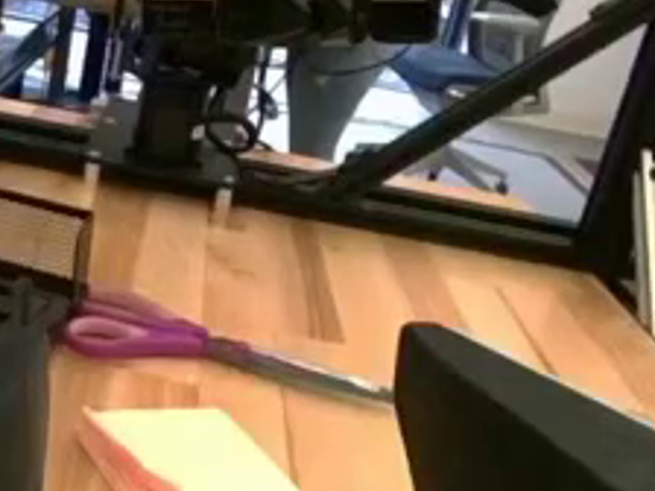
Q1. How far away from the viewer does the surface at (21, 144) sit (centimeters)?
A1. 73.3 cm.

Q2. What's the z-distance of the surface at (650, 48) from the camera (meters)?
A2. 0.780 m.

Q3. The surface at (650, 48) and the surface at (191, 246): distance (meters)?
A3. 0.391 m.

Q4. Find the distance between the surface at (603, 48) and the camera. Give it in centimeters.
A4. 77.0 cm.

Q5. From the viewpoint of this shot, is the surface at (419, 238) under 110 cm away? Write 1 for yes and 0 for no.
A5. 1

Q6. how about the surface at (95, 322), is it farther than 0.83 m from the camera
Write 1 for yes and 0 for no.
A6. 0

